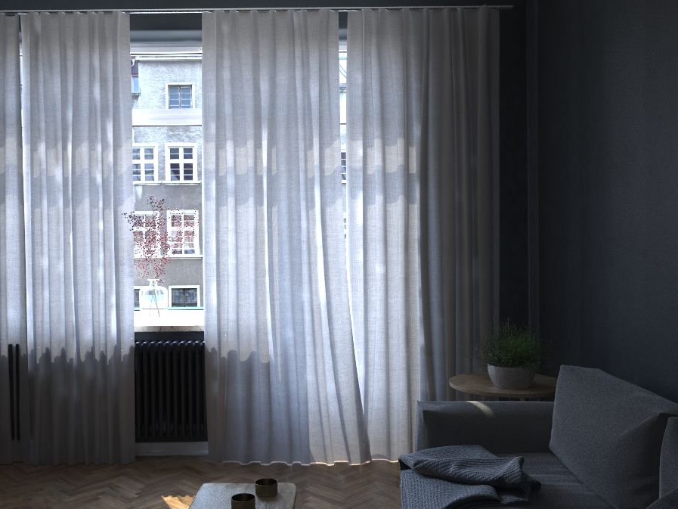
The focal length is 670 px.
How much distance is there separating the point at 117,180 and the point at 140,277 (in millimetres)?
747

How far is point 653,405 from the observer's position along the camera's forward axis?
87.1 inches

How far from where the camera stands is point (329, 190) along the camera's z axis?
13.4ft

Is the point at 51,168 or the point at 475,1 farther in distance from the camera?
the point at 475,1

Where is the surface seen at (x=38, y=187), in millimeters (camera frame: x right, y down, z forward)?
(-1827, -410, 4045)

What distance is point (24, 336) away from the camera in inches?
160

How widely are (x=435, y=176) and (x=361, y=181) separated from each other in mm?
460

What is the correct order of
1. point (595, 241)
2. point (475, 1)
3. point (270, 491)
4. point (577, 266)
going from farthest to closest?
point (475, 1) → point (577, 266) → point (595, 241) → point (270, 491)

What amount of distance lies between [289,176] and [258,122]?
14.7 inches

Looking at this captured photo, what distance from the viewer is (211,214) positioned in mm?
4102

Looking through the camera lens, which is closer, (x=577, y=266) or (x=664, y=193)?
(x=664, y=193)

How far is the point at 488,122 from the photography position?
4121mm

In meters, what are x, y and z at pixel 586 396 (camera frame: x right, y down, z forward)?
(0.95, 0.54, 2.59)

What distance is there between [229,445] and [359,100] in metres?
2.27

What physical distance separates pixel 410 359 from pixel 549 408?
1211 millimetres

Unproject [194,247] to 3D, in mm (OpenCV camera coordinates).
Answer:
(-974, -46, 4501)

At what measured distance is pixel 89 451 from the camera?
13.4ft

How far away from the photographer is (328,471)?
3.94 metres

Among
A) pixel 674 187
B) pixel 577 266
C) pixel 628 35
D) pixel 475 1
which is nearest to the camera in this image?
pixel 674 187

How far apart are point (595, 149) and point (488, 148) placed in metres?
0.90

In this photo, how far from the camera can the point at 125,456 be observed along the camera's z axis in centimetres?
408

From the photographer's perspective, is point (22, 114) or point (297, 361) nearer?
point (297, 361)

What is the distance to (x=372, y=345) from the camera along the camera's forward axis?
13.4ft
